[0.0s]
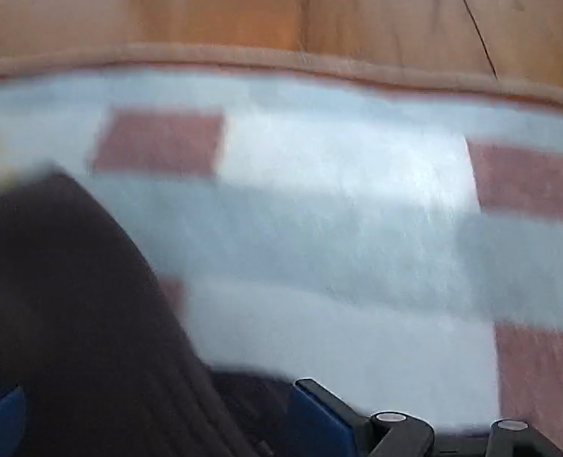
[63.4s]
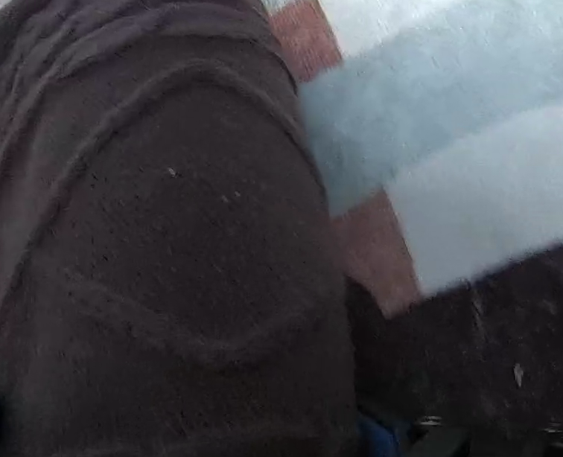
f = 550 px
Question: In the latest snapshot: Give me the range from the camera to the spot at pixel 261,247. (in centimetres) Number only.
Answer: 12.6

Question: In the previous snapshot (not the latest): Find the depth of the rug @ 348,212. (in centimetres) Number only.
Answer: 25.8

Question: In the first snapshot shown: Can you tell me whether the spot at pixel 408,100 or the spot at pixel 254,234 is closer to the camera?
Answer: spot at pixel 254,234

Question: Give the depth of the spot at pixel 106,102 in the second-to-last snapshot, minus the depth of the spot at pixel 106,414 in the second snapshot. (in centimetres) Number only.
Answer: 20.5

